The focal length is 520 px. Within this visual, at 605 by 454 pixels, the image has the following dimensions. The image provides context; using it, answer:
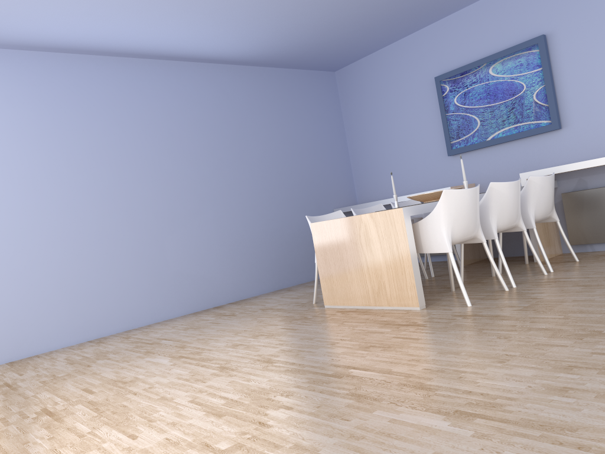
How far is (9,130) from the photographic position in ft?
15.0

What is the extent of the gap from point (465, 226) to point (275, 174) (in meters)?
3.16

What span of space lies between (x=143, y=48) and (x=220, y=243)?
2148 millimetres

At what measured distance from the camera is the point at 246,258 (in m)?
5.98

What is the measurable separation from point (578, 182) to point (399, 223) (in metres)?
2.35

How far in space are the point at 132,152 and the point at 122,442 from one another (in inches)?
146

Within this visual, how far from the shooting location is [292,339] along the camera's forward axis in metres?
3.39

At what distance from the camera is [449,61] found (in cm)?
581

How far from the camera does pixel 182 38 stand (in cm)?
509

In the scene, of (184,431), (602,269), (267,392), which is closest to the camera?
(184,431)

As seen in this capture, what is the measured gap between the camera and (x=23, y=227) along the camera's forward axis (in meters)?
4.58

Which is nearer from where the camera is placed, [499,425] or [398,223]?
[499,425]

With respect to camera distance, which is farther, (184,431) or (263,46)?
(263,46)

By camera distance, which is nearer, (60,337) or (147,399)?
(147,399)

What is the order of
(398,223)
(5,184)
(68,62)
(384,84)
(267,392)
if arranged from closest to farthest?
(267,392)
(398,223)
(5,184)
(68,62)
(384,84)

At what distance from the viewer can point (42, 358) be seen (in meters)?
4.31

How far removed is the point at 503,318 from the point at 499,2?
3717 millimetres

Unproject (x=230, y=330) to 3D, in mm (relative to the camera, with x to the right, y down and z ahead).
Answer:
(-569, 811, 4121)

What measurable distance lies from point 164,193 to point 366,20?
2759 millimetres

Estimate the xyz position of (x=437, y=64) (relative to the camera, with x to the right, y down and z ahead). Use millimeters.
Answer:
(1529, -1837, 5935)

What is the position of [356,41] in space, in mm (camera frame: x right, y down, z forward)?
(627, -2149, 6078)

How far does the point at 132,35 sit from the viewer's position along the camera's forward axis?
15.8 ft

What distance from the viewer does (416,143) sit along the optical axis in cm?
630
